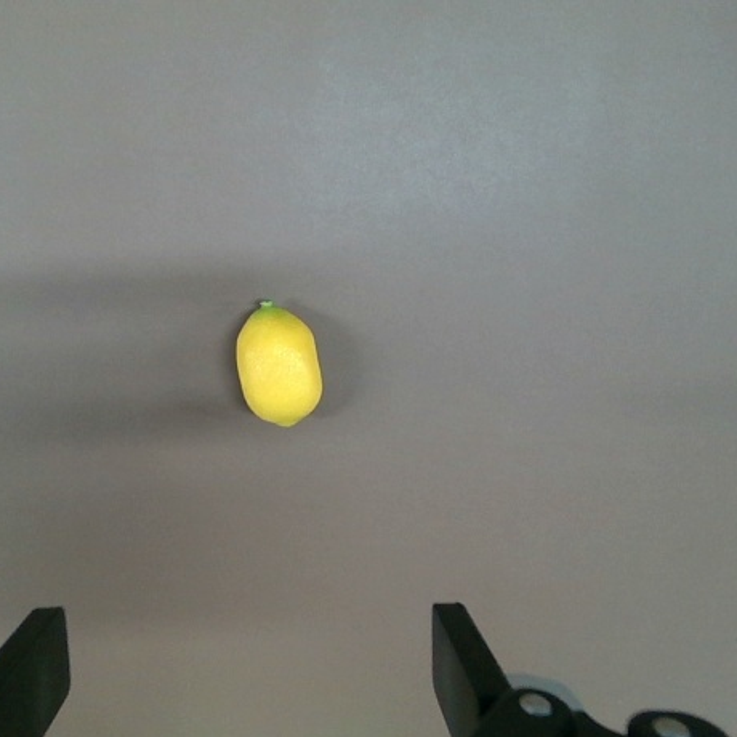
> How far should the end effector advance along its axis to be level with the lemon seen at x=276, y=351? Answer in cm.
27.7 cm
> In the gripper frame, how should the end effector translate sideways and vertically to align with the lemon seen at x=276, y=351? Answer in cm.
right 0.2 cm; up 5.3 cm
